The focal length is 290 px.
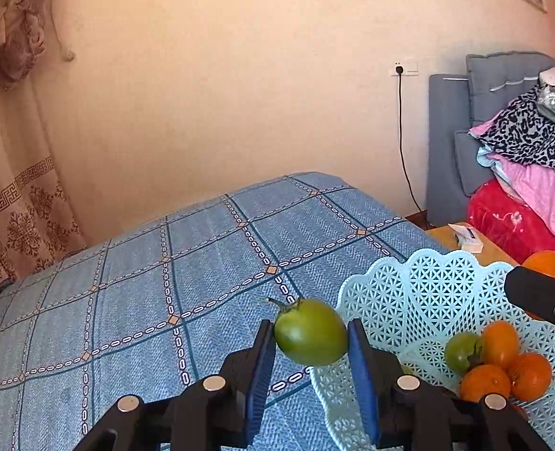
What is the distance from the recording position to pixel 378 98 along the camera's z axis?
3.913 ft

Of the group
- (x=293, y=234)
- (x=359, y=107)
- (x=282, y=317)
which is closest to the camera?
(x=282, y=317)

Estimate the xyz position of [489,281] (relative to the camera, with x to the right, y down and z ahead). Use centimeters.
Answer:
(19.0, 4.7, 21.0)

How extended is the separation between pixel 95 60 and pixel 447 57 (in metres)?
1.606

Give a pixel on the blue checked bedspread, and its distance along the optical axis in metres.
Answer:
(134,320), 0.306 metres

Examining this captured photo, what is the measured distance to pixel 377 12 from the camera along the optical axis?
3.266 feet

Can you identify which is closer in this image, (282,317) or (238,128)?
(282,317)

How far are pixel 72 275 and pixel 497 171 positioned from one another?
5.002ft

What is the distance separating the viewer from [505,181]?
1.005 metres

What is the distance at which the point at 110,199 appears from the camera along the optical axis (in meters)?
1.034

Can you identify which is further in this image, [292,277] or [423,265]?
[292,277]

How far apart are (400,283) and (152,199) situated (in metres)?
1.067

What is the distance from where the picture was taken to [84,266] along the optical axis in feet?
1.431

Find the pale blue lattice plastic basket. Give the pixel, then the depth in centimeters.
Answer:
(414, 287), 23.3 centimeters

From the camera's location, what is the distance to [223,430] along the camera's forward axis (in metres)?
0.063

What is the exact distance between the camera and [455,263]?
0.746 feet

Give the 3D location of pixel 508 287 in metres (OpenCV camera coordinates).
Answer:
(0.109, 0.027, 0.104)

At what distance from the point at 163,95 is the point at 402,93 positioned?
1.048 meters

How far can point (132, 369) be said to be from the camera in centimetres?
24.8
